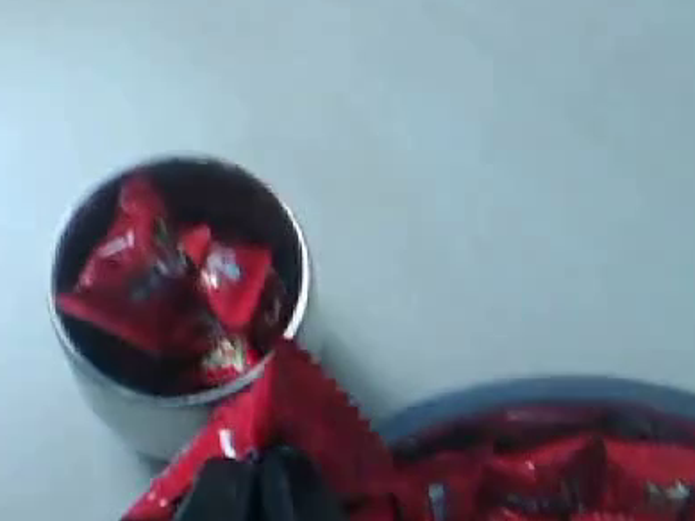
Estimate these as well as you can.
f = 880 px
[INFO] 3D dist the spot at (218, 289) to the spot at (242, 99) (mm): 121
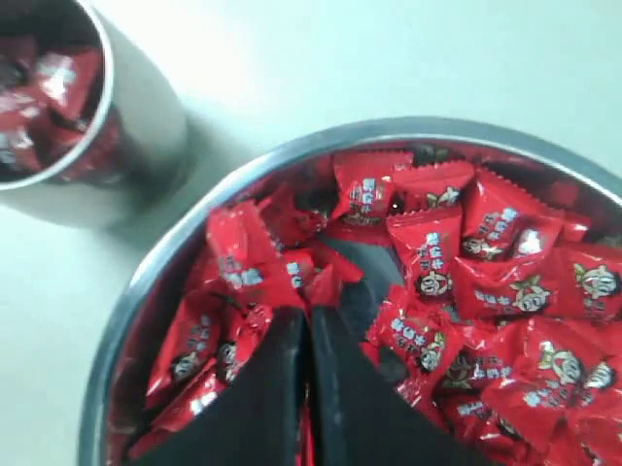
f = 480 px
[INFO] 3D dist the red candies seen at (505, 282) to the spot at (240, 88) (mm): 137
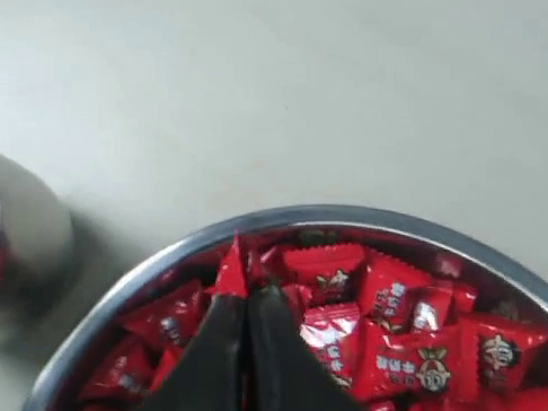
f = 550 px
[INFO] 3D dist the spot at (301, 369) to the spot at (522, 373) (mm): 148
